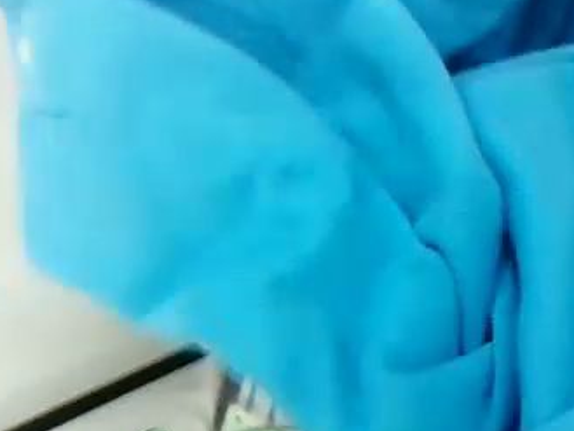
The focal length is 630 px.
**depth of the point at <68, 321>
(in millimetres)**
1000 millimetres

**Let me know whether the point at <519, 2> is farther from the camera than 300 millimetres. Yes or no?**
No

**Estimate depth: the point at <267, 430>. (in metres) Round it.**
0.66 metres

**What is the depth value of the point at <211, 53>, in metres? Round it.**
0.16 metres

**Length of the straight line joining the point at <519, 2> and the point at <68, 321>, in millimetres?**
949 millimetres

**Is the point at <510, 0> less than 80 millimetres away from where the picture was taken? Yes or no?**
No

